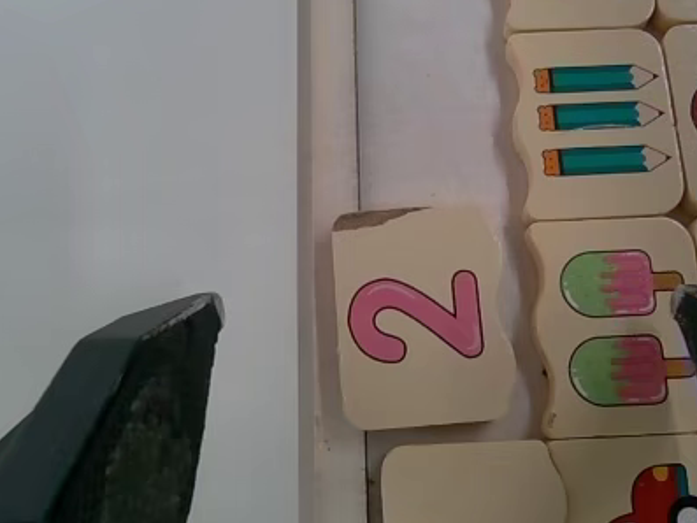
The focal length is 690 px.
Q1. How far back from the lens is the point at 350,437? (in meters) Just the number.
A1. 0.115

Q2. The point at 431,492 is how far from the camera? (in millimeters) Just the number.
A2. 110

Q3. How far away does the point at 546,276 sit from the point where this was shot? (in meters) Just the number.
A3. 0.115

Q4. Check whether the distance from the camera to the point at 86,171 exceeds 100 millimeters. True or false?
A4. true

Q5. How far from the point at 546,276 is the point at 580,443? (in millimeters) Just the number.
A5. 27

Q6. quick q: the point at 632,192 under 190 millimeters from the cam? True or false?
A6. true

